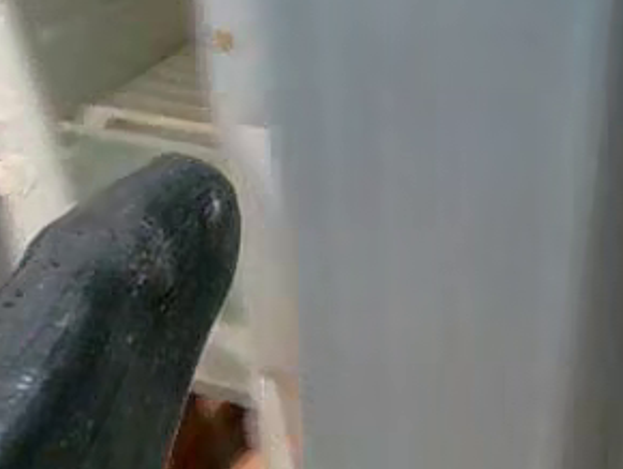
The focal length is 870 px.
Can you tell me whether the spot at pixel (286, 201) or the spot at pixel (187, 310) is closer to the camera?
The spot at pixel (187, 310).
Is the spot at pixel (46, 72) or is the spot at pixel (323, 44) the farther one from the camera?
The spot at pixel (46, 72).
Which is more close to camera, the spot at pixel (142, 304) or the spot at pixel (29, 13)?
The spot at pixel (142, 304).
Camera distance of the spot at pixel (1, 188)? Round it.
94 cm.
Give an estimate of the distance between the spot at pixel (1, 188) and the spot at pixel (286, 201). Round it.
77 cm.
